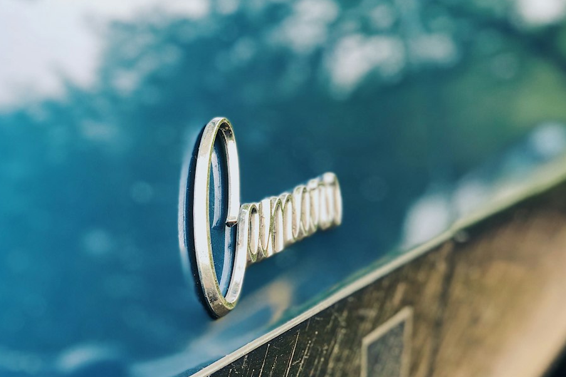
Tell me how far into the scene the chrome script badge sits, measured from the camera. Measure in centimetres. A rough figure will do. Return JSON. -> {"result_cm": 41}
